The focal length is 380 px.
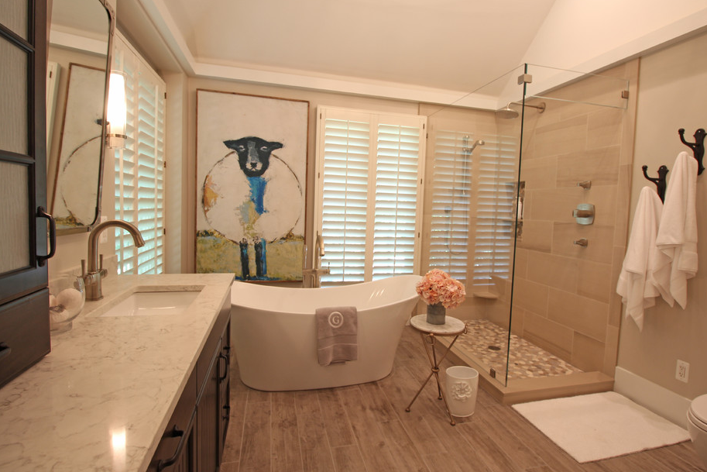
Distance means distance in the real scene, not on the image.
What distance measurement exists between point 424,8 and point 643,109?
1800 millimetres

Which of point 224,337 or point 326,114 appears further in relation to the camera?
point 326,114

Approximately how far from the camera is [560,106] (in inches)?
112

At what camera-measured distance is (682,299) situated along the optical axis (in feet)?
7.23

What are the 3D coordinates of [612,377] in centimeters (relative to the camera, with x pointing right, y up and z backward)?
(186, -102, -274)

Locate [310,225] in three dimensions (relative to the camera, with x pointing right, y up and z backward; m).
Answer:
(-0.41, 0.10, -3.66)

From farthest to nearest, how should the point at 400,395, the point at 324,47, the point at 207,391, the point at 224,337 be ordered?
the point at 324,47 > the point at 400,395 > the point at 224,337 > the point at 207,391

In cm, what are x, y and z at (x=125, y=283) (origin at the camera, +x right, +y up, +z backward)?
(-113, -23, -193)

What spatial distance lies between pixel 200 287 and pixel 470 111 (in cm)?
253

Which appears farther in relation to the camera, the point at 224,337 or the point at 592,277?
the point at 592,277

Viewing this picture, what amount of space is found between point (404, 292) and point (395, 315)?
1.84 ft

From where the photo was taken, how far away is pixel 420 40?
3.37 meters

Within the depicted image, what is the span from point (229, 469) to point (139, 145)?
2053 mm

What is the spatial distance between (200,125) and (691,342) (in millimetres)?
3832

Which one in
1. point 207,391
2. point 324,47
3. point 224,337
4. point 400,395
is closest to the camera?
point 207,391

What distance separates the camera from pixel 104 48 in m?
1.74

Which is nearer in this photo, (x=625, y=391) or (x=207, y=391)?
(x=207, y=391)

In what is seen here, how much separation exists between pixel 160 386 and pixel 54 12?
136 centimetres

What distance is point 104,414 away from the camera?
78 cm

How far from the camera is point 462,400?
2330mm

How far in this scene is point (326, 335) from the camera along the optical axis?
2587mm

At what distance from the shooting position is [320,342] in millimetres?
2591

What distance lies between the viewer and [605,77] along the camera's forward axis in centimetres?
271
